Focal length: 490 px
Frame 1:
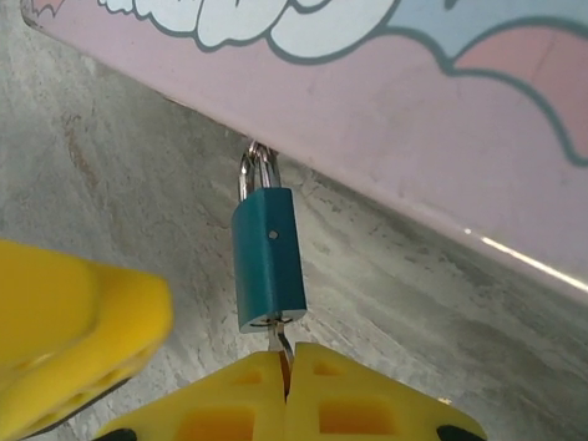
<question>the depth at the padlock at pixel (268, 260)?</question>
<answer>9.3cm</answer>
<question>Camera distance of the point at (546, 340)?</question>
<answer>10.2cm</answer>
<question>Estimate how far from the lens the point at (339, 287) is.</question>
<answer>13.8cm</answer>
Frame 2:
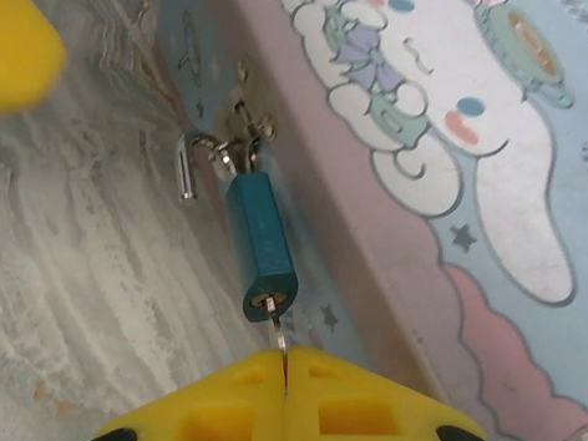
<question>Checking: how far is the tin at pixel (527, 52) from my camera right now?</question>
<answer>12.1cm</answer>
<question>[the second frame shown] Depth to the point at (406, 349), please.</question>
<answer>8.8cm</answer>
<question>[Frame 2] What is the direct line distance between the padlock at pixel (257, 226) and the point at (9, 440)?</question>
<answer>8.3cm</answer>
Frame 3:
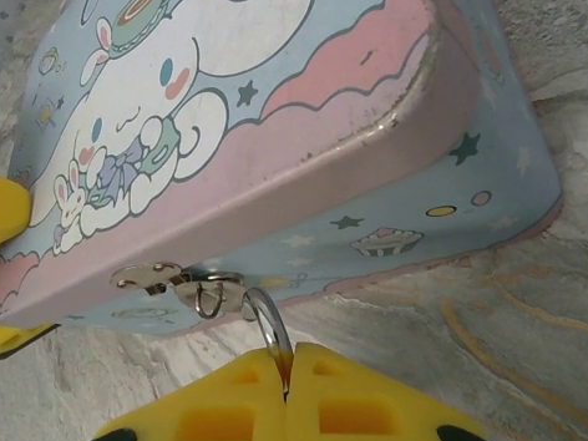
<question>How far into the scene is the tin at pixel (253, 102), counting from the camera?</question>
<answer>8.6cm</answer>
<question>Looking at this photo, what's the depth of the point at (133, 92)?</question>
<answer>12.3cm</answer>
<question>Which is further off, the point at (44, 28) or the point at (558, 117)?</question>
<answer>The point at (44, 28)</answer>
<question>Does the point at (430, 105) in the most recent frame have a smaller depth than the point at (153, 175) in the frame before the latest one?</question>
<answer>Yes</answer>
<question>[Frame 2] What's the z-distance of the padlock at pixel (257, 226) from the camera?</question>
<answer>10.2cm</answer>
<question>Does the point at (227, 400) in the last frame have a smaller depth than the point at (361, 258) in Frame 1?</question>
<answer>Yes</answer>
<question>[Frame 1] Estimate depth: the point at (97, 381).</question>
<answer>12.3cm</answer>
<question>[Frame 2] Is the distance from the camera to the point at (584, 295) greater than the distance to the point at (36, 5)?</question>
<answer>No</answer>
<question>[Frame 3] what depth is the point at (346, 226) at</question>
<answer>10.1cm</answer>
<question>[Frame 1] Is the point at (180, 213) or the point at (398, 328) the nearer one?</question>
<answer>The point at (398, 328)</answer>
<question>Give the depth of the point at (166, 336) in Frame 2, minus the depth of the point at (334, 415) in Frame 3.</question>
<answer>6.8cm</answer>
